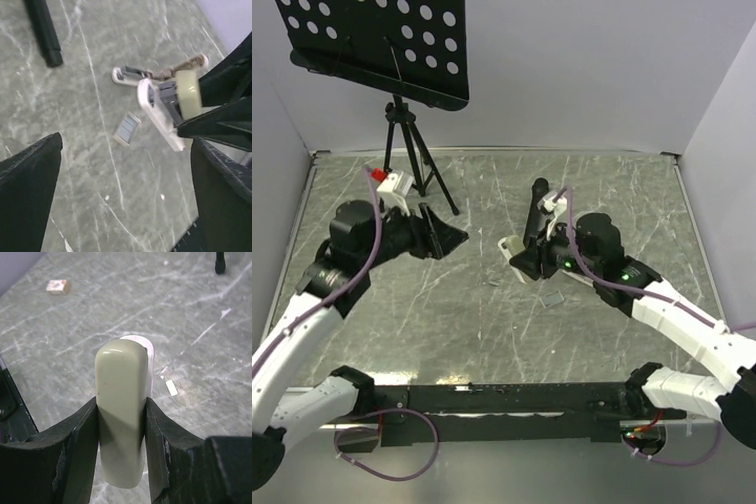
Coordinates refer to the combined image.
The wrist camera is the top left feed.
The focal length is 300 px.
the stapler at (160, 105) approach depth from the jaw tips (cm) ... 8.7
the stapler at (160, 105) horizontal offset from tool tip (cm; positive means right) ... 2.6
